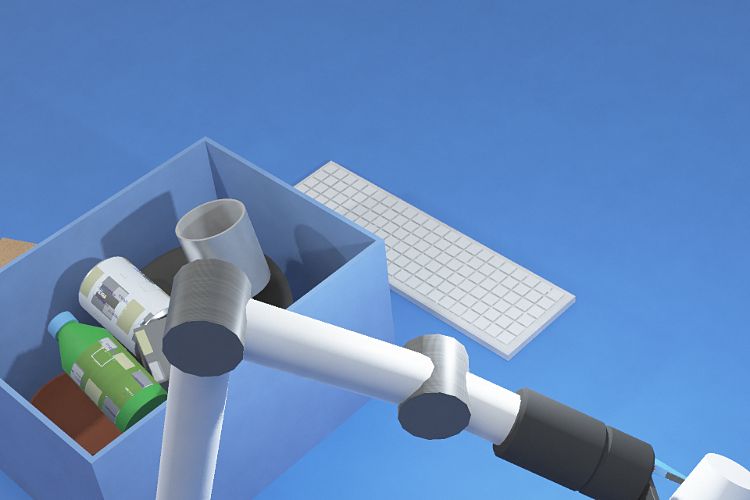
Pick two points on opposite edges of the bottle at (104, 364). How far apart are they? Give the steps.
Physical size ≈ 5.9 cm
Opposite edges: (79, 387), (123, 347)
Size in pixels = √((123 - 79)² + (387 - 347)²) = 59 px
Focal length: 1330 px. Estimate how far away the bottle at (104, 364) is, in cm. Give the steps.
Distance from the camera = focal length × physical size / size in pixels = 1330 × 5.9 / 59 = 133.0 cm
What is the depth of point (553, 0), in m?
2.169
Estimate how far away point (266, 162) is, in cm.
191.4
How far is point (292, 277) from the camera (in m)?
1.632
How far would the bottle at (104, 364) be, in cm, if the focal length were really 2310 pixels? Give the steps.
Distance from the camera = focal length × physical size / size in pixels = 2310 × 5.9 / 59 = 231.0 cm
